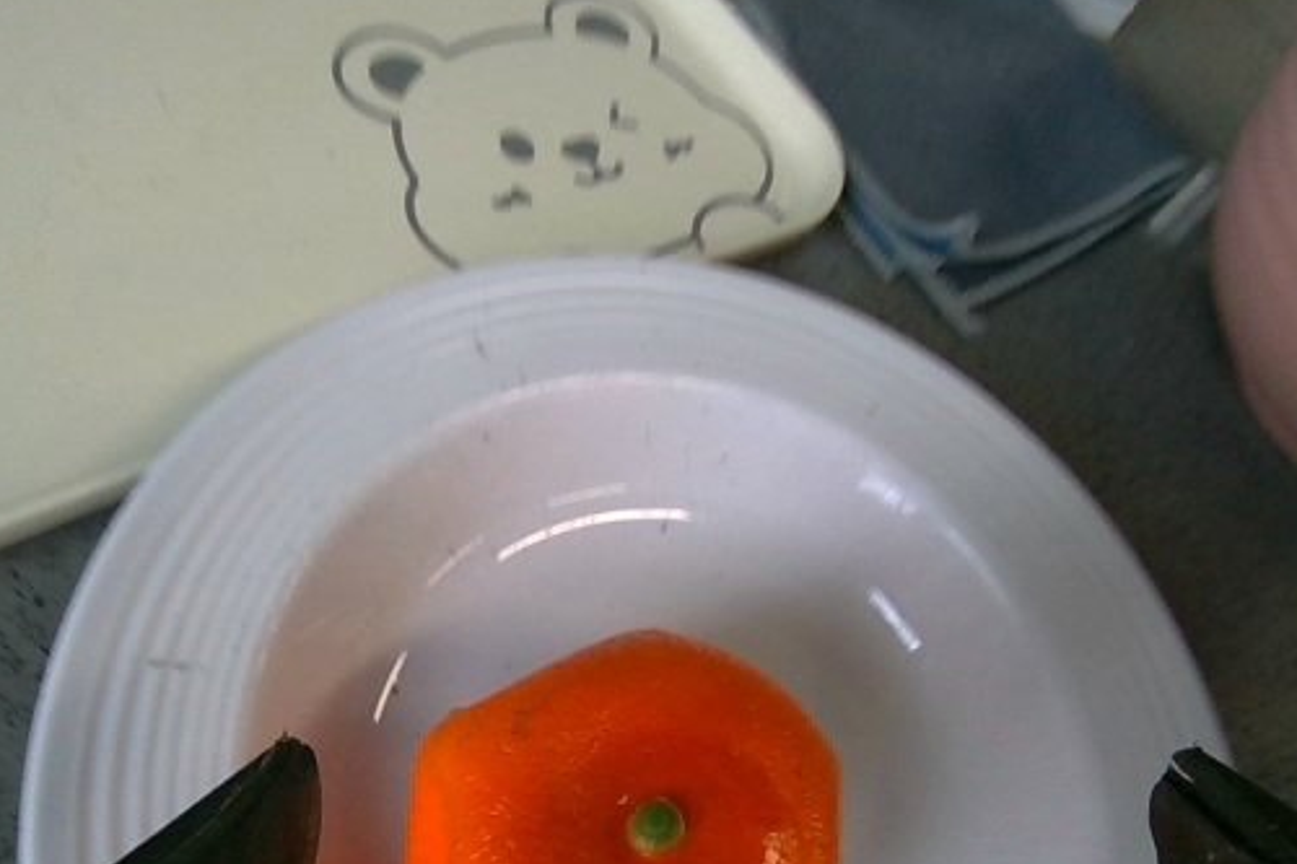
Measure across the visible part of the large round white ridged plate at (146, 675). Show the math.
Real size ≈ 21.3 cm
Edges: (37, 713), (1212, 713)
Size in the image = 1212 − 37 = 1175 px
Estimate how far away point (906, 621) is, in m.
0.22
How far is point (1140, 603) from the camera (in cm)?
21.8
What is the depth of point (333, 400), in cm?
18.8
